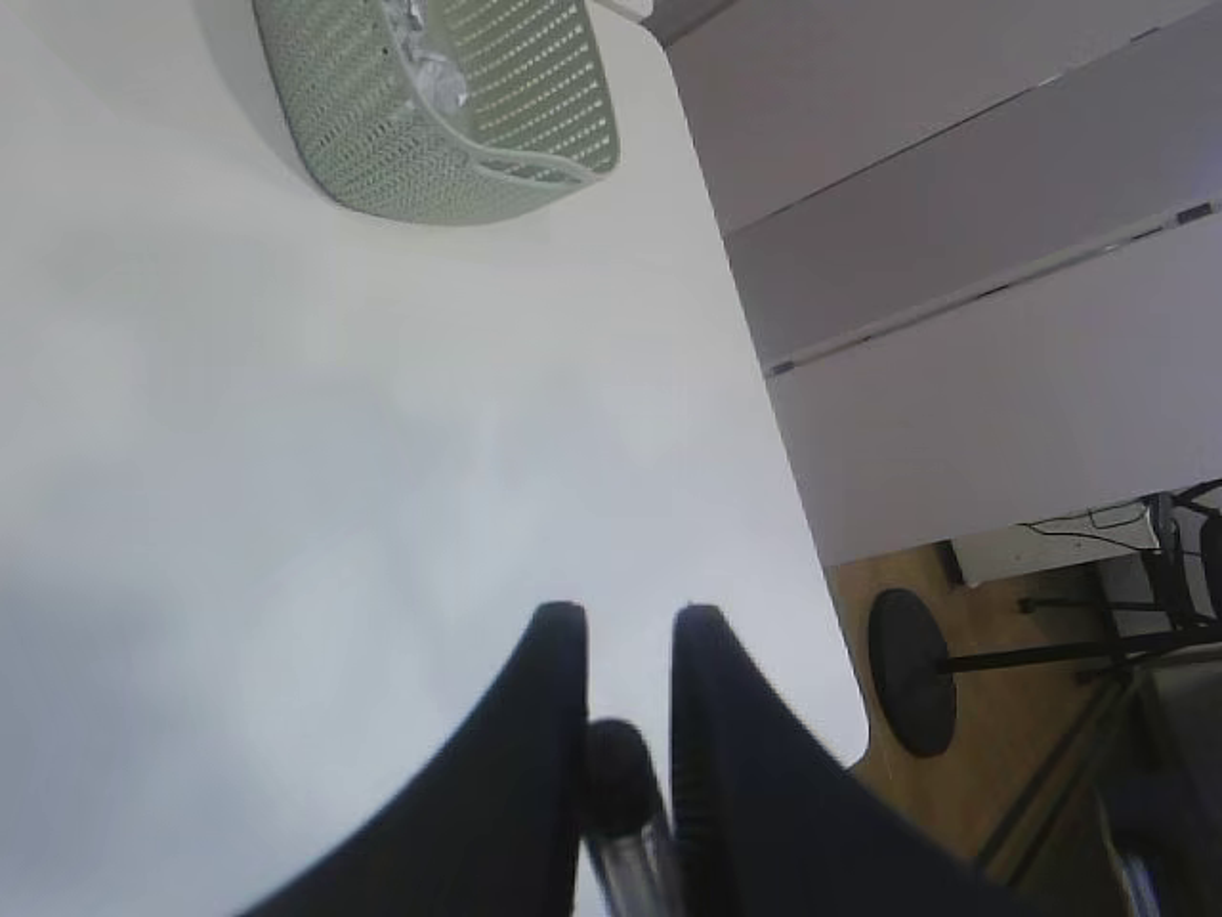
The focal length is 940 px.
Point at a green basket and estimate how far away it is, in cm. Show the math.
Pixel: (541, 138)
Edges: (285, 112), (611, 112)
Size in the image = 611 - 285 = 326 px
Real size ≈ 16.5 cm
Depth = focal length * real size / size in the image = 940 * 16.5 / 326 = 47.6 cm
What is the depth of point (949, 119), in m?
1.741
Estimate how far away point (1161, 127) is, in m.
1.454
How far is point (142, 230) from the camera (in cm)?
37.5
